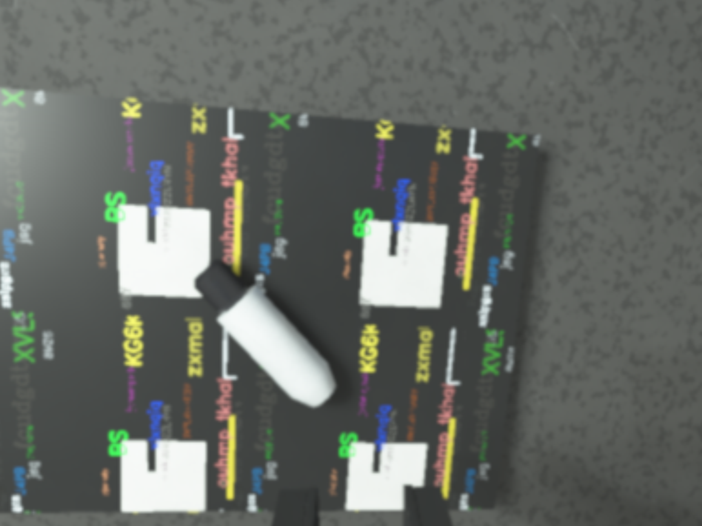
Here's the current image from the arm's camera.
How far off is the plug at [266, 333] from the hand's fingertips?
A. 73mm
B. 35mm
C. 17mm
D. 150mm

A.

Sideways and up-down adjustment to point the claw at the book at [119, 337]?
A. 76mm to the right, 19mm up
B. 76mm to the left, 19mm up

B.

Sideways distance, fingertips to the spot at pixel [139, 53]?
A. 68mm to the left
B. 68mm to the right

A.

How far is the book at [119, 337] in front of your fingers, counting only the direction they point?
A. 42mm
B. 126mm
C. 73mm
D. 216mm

C.

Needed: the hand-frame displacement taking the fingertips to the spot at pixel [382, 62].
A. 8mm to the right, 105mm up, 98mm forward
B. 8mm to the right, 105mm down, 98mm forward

A.

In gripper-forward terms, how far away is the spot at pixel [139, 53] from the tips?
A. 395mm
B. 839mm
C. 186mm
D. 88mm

D.

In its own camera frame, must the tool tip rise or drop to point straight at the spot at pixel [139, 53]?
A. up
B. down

A.

